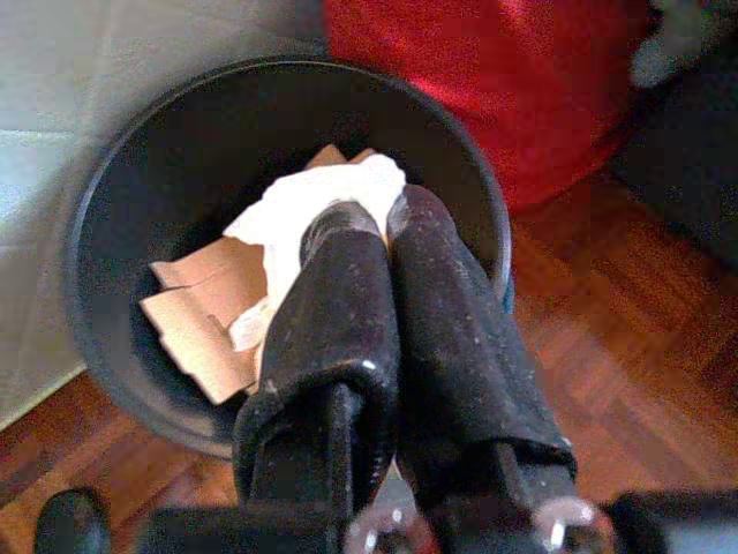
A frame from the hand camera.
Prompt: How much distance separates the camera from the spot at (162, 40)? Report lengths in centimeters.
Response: About 33.1 cm from the camera.

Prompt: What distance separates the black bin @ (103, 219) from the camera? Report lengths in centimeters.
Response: 33.7 cm, roughly.

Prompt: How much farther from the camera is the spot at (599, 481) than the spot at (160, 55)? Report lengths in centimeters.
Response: About 21.7 cm further away.

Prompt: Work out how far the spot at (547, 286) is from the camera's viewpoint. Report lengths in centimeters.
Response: Maybe 63.9 cm.

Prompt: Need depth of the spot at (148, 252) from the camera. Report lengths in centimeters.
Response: About 39.5 cm from the camera.

